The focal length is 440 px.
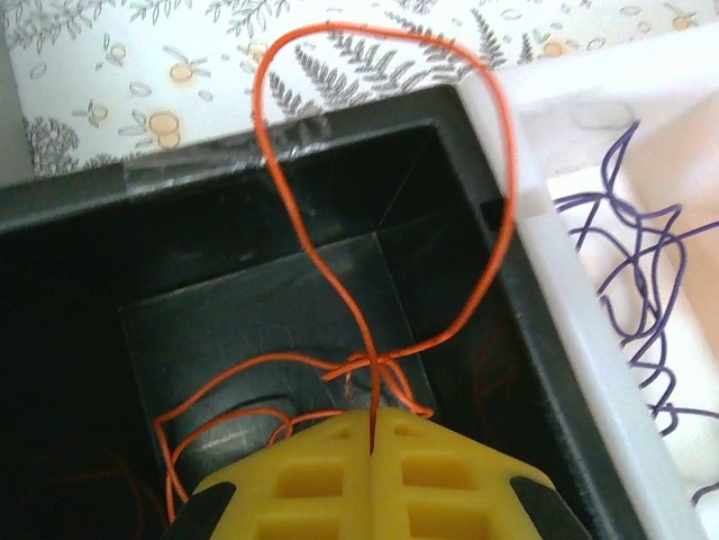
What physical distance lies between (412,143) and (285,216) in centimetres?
4.2

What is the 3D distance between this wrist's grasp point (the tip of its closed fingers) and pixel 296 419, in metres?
0.067

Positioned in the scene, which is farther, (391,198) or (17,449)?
(391,198)

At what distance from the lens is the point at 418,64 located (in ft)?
0.649

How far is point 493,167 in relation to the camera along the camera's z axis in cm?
10.1

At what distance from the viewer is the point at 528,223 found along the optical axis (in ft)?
0.325

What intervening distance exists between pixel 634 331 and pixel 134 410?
0.631 feet

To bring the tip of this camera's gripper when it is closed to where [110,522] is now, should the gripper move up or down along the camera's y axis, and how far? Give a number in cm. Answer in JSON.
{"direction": "down", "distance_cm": 2.7}

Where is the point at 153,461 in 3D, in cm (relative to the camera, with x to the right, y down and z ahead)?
(-6.9, 6.3, 14.3)

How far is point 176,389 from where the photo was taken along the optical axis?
0.492 feet

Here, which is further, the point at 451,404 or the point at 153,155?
the point at 451,404

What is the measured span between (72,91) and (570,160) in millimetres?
198

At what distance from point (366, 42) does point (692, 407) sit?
0.208 meters

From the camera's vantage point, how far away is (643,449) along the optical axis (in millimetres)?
91

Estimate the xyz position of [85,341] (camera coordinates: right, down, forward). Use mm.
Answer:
(-77, 20, 121)

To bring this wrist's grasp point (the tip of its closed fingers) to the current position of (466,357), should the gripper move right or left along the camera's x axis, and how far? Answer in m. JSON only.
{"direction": "right", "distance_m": 0.027}

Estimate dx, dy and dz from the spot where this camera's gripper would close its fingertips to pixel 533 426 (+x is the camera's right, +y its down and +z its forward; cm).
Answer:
(3.7, 0.1, 0.5)

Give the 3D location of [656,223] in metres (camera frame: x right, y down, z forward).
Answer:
(0.128, -0.021, 0.189)

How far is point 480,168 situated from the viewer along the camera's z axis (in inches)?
3.95

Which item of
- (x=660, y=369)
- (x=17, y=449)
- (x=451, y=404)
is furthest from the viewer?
(x=660, y=369)

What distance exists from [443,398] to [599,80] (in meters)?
0.108

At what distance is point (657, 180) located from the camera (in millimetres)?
183

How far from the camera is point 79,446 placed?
102mm

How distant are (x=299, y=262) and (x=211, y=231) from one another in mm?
53

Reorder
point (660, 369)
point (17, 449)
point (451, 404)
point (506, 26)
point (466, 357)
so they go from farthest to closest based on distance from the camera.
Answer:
point (506, 26), point (660, 369), point (451, 404), point (466, 357), point (17, 449)

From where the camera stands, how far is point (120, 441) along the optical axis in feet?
0.406

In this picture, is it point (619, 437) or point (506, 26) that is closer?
point (619, 437)
